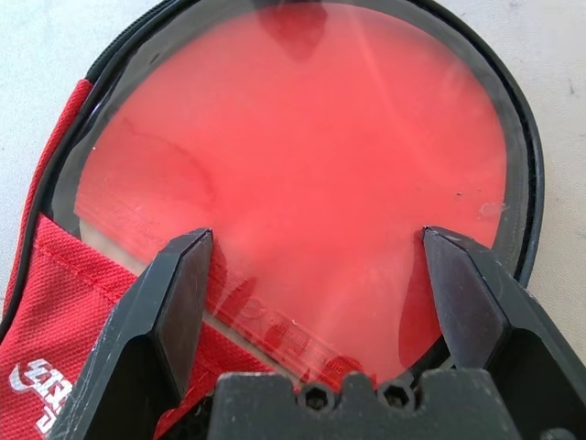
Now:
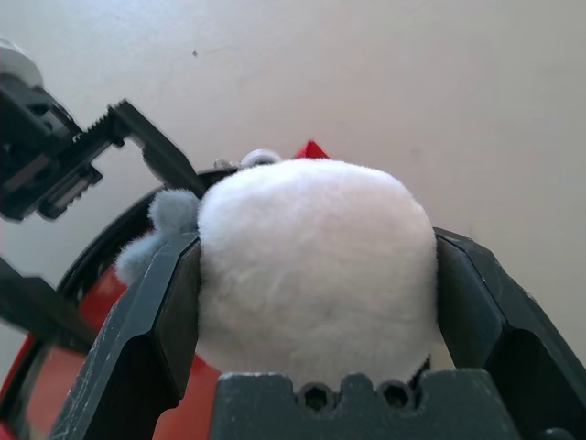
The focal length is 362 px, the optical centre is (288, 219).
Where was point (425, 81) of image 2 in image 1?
out of view
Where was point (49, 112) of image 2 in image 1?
out of view
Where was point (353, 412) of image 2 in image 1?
on the gripper
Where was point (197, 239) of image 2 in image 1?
on the gripper
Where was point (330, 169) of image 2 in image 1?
out of view
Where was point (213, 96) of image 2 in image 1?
out of view
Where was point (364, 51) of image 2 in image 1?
out of view
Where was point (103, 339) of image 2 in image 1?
on the gripper
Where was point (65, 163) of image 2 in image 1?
out of view
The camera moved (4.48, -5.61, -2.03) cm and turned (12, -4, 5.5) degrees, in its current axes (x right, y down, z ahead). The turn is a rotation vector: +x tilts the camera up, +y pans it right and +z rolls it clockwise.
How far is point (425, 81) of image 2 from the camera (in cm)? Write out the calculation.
Same point in image 1: out of view, so can't triangulate
Depth by eye: about 24.9 cm
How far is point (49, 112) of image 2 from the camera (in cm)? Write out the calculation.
Same point in image 1: out of view, so can't triangulate
Depth by eye: about 15.2 cm
